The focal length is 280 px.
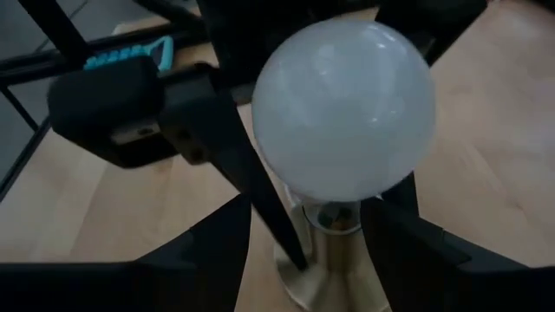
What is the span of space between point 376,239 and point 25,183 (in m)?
0.415

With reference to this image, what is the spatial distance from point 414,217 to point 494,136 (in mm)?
247

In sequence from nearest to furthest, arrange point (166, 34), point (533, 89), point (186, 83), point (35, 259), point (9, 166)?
point (186, 83), point (35, 259), point (533, 89), point (9, 166), point (166, 34)

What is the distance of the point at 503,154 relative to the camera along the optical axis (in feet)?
0.820

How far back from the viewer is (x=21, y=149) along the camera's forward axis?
1.255 ft

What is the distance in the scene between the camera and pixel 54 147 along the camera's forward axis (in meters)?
0.371

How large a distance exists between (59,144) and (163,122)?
36.6 centimetres

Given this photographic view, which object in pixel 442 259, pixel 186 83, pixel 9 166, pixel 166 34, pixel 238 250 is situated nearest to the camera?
pixel 442 259

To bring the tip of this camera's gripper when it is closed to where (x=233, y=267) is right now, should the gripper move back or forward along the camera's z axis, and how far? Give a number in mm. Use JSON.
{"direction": "back", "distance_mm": 28}

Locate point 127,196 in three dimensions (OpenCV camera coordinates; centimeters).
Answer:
(-16.0, 4.1, 29.5)

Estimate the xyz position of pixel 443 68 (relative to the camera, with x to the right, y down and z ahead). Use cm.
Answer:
(19.8, -10.7, 33.9)

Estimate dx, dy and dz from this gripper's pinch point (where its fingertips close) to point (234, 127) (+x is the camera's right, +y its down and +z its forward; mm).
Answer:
(-29, -31, 7)

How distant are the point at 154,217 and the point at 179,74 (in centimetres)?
19.6

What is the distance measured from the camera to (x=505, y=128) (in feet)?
0.878

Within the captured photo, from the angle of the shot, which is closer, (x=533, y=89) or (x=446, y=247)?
(x=446, y=247)

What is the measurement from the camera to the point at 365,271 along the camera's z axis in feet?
0.642

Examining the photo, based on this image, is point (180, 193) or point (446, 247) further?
point (180, 193)

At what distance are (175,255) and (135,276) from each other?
2.6cm

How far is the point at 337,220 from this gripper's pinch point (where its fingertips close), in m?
0.044

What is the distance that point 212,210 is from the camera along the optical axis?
0.266 m

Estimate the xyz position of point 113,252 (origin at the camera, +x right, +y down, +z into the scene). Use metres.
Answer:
(-0.151, 0.086, 0.254)

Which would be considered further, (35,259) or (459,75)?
(459,75)

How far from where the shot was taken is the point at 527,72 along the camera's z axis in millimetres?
311

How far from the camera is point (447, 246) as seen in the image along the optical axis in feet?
0.216

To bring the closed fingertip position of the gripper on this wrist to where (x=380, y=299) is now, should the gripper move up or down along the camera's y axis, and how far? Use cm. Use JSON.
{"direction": "down", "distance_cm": 7.6}

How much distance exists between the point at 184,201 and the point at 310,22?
8.29 inches

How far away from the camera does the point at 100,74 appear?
106 mm
